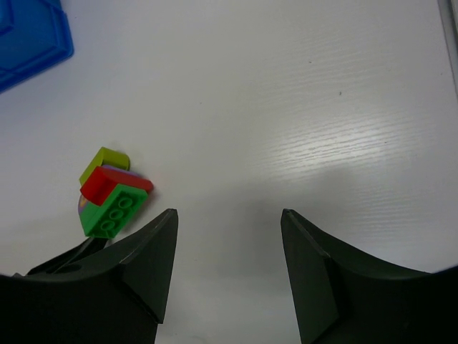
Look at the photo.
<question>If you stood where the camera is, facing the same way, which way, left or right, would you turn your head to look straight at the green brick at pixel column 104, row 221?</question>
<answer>left</answer>
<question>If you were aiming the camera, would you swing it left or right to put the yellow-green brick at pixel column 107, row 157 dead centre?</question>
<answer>left</answer>
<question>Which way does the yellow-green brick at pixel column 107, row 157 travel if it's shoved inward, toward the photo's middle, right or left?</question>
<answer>right</answer>
